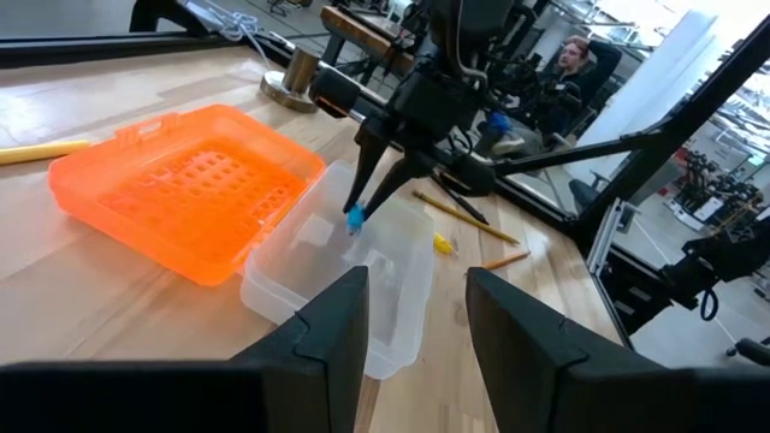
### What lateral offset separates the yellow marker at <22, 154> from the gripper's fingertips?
Measured sideways from the fingers, the position of the yellow marker at <22, 154> is 27.5 centimetres left.

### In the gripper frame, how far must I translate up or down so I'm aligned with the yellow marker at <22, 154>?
The gripper's vertical error to the yellow marker at <22, 154>, expressed in its own frame, is 0.5 centimetres up.

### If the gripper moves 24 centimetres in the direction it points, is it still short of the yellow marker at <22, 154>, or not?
No

